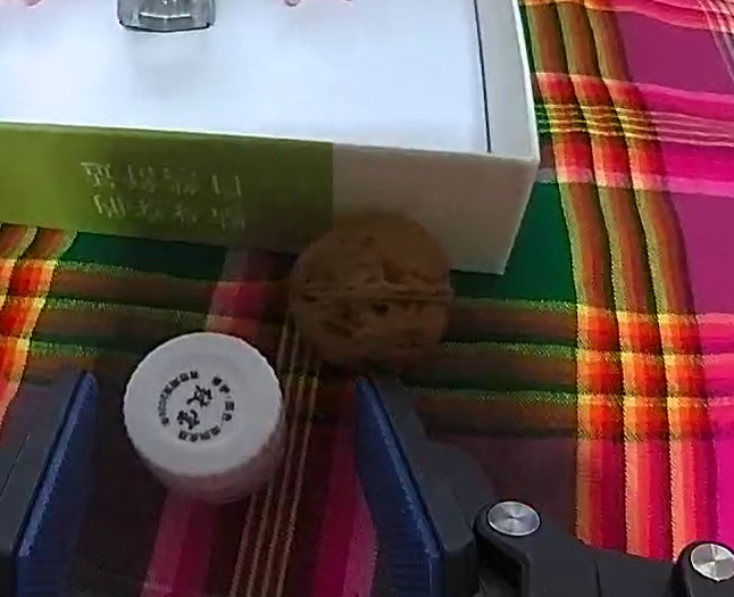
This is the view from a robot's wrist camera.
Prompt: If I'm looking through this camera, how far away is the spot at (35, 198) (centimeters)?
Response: 14.0

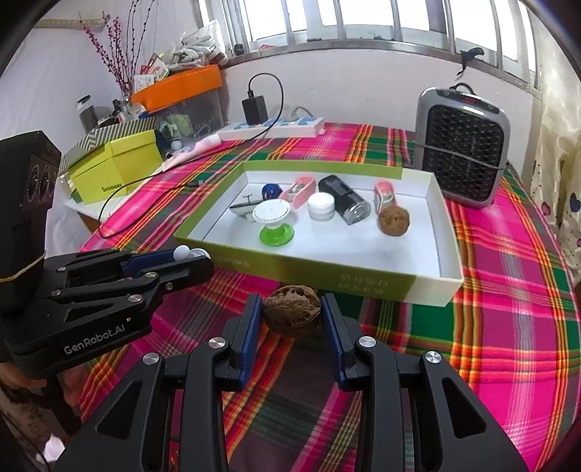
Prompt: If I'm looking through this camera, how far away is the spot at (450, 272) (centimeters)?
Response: 13.5

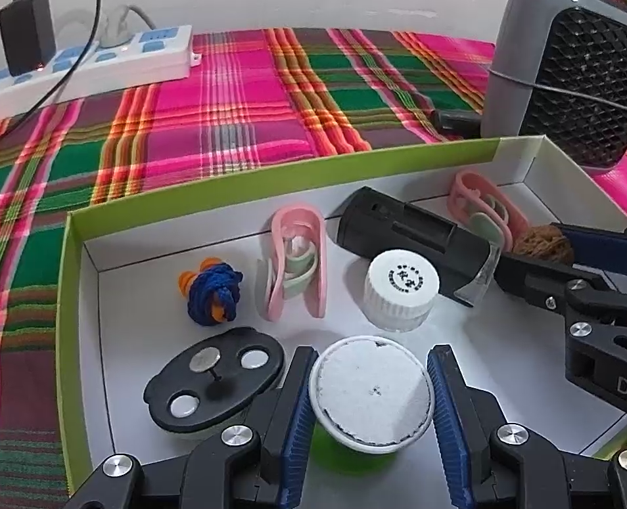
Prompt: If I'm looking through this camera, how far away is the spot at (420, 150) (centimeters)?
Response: 17.5

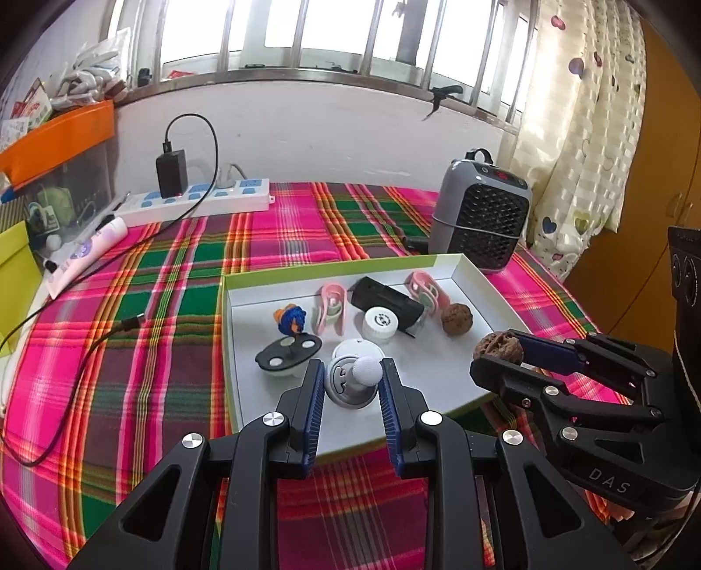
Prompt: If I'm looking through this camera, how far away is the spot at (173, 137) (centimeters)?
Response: 36.9

